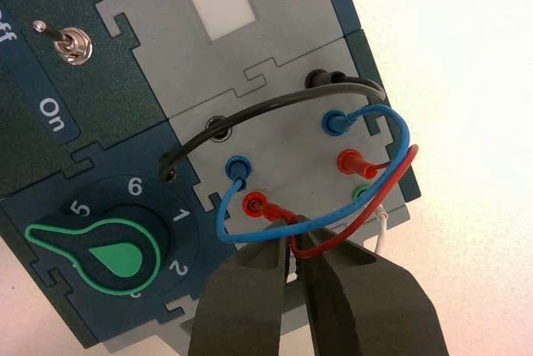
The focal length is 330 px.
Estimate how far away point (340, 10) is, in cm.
16.4
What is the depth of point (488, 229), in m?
0.296
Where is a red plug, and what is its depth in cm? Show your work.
Location: (352, 164)
Edges: (337, 156), (376, 172)
Apparent span = √((376 - 337)² + (172 - 156)²) = 42 px
Physical span ≈ 2.2 cm
Depth = focal length · physical span / apparent span = 330 · 2.2 / 42 = 17.3 cm
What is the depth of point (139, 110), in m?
0.167
